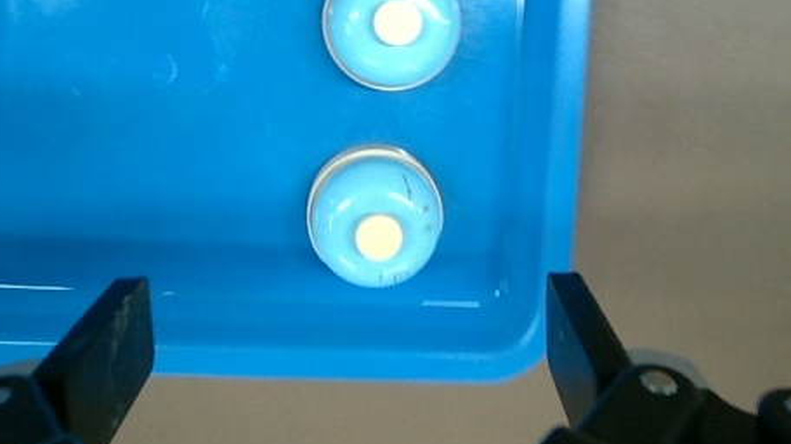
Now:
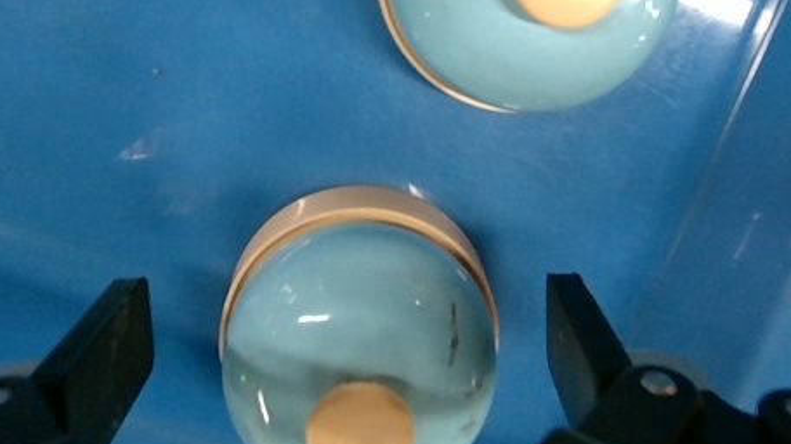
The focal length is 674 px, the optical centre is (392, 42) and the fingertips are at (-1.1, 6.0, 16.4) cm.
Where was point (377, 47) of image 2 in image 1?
[340, 78]
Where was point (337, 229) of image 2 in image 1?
[348, 164]
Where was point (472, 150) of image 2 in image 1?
[401, 112]
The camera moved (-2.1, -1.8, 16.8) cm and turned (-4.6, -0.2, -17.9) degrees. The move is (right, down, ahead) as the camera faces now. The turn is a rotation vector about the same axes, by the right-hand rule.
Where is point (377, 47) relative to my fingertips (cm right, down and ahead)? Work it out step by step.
In image 1: (340, 78)
Lens distortion: small
Corrected for the turn = (340, 78) rotated by (4.6, 0.2, 17.9) degrees = (342, 7)
Shift in y = 7 - 47 = -40 px
Pixels from centre = 7 - 42 = -35 px
Depth = (focal length × move down - pixels from centre × move ahead) / shift = (674 × (-1.8) - (-35) × 16.8) / (-40) = (-1213.2 - (-588)) / (-40) = -625.2 / (-40) = 15.6 cm
Right of the camera = (x - centre x) × depth / focal length = (377 - 392) × 15.6 / 674 = -0.3 cm
Down from the camera = (y - centre y) × depth / focal length = (47 - 42) × 15.6 / 674 = 0.1 cm
From the fingertips = (right, down, depth) - fingertips = (-0.3, 0.1, 15.6) - (-1.1, 6.0, 16.4) = (0.8, -5.9, -0.8) cm
Between the fingers? no
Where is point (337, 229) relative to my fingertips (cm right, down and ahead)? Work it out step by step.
In image 1: (348, 164)
Lens distortion: small
Corrected for the turn = (348, 164) rotated by (4.6, 0.2, 17.9) degrees = (324, 91)
Shift in y = 91 - 229 = -138 px
Pixels from centre = 91 - 42 = 49 px
Depth = (focal length × move down - pixels from centre × move ahead) / shift = (674 × (-1.8) - 49 × 16.8) / (-138) = (-1213.2 - 823.2) / (-138) = -2036.4 / (-138) = 14.8 cm
Right of the camera = (x - centre x) × depth / focal length = (337 - 392) × 14.8 / 674 = -1.2 cm
Down from the camera = (y - centre y) × depth / focal length = (229 - 42) × 14.8 / 674 = 4.1 cm
From the fingertips = (right, down, depth) - fingertips = (-1.2, 4.1, 14.8) - (-1.1, 6.0, 16.4) = (-0.1, -1.9, -1.6) cm
Between the fingers? no
